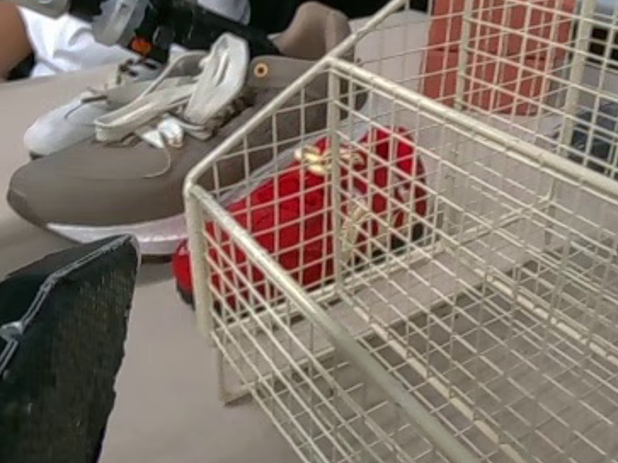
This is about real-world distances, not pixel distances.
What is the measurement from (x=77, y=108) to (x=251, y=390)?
23.5 cm

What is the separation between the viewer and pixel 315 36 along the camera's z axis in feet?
1.484

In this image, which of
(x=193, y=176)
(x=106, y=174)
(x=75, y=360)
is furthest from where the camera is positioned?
(x=106, y=174)

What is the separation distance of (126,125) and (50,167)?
4.9 centimetres

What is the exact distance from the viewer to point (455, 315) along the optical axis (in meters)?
0.337

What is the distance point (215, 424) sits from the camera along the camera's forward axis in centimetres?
29.7

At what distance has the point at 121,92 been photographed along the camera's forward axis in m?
0.427

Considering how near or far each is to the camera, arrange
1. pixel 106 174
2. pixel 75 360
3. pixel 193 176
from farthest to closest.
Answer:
pixel 106 174, pixel 193 176, pixel 75 360

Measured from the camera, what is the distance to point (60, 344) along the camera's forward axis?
0.246 ft

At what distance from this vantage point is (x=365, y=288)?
0.365 metres

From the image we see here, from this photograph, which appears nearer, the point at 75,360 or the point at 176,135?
the point at 75,360

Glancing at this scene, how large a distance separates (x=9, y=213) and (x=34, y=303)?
1.394 ft

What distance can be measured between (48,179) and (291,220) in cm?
14.5

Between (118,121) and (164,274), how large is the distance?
9.5 cm

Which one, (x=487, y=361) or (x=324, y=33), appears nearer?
(x=487, y=361)

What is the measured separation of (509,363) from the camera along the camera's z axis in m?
0.320

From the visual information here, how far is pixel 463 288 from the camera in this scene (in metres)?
0.361

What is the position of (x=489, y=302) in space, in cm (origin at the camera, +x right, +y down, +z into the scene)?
(9.6, 3.8, 35.5)

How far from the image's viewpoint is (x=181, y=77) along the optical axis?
1.346ft

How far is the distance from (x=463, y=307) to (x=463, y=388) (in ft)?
0.184

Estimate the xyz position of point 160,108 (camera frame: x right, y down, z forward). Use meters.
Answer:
(-0.089, -0.074, 0.396)

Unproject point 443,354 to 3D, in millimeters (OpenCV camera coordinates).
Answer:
(64, 59, 321)

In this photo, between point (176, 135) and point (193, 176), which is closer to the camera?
point (193, 176)
